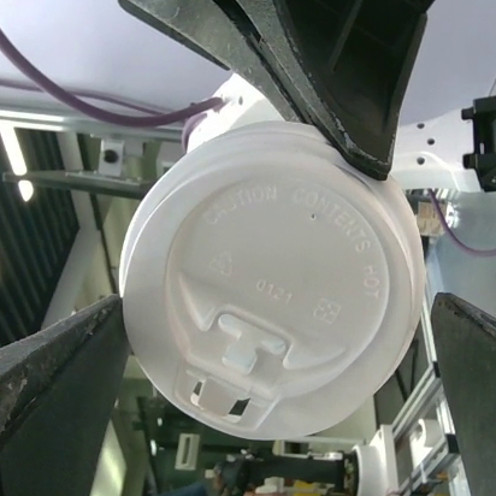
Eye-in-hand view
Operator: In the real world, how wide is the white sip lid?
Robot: 3.1 inches.
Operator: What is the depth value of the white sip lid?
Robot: 5.3 inches.
